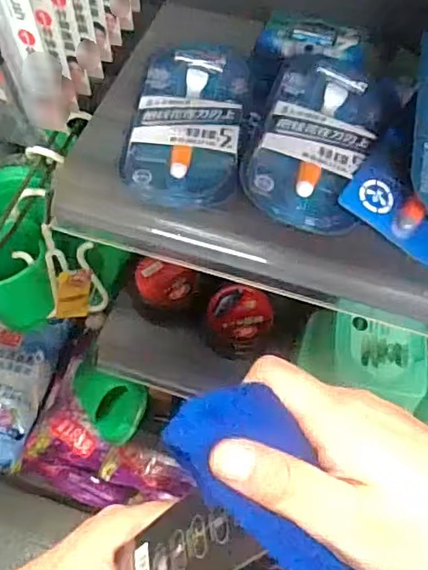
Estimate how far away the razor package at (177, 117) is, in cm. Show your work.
Endpoints: (184, 45), (184, 207)
Actual span ≈ 13.5 cm
Apparent span = 207 − 45 = 162 px
Focal length ≈ 570 px
Distance = focal length × actual span ÷ apparent span = 570 × 13.5 ÷ 162 = 47.5 cm
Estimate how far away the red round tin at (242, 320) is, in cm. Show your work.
Endpoints: (235, 283), (235, 357)
Actual span ≈ 8.7 cm
Apparent span = 357 − 283 = 74 px
Distance = focal length × actual span ÷ apparent span = 570 × 8.7 ÷ 74 = 67.0 cm
